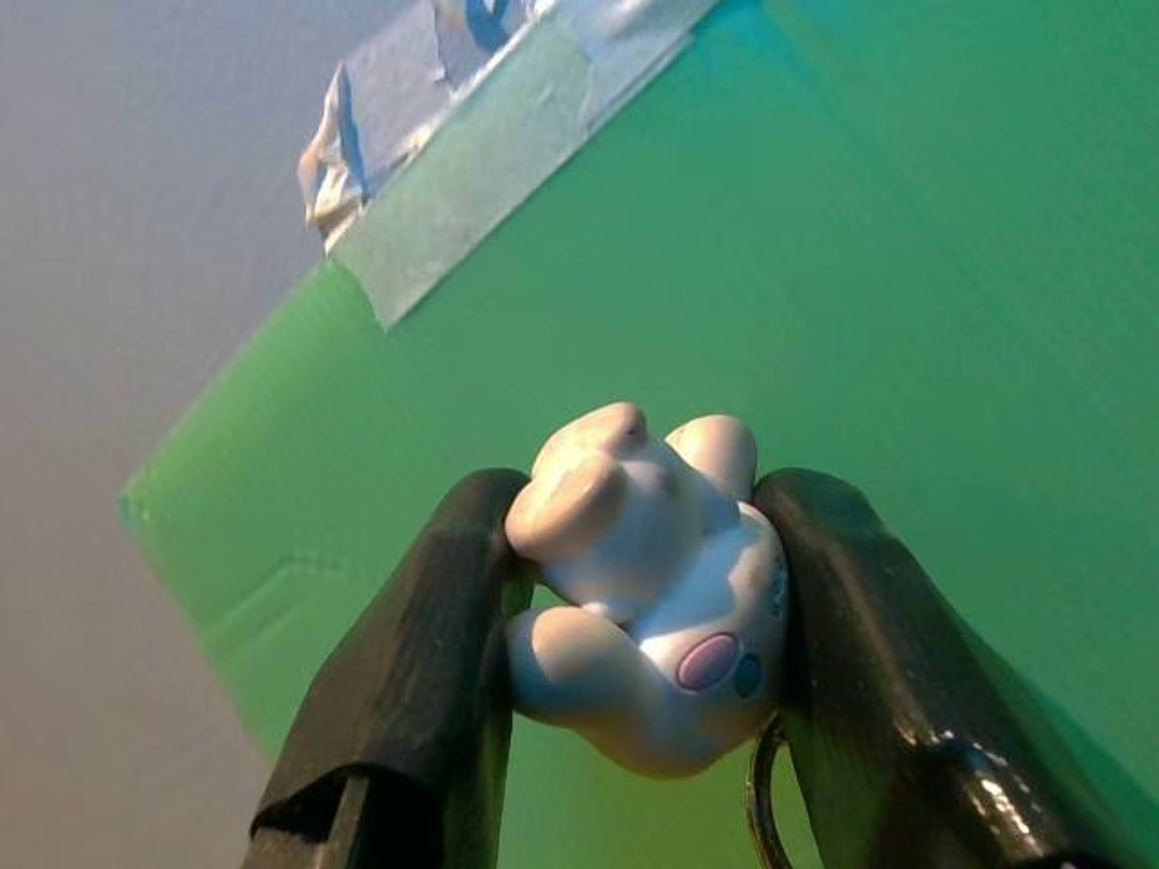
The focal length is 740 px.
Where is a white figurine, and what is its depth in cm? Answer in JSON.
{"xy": [651, 591], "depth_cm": 7.7}
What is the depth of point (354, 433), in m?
0.138
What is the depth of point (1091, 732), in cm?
9.5
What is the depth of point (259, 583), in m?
0.152
